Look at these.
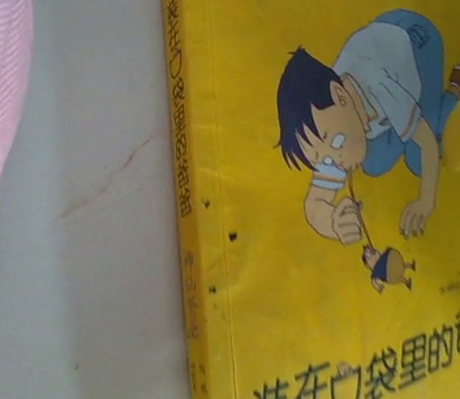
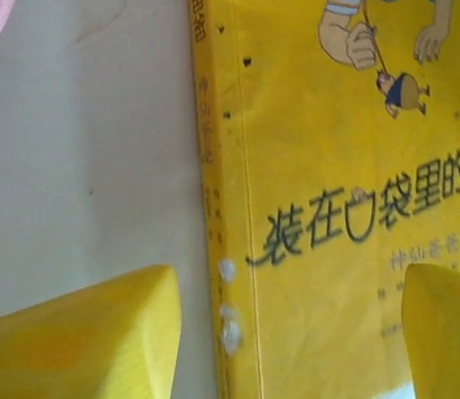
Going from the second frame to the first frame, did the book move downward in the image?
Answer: yes
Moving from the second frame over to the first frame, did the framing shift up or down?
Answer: up
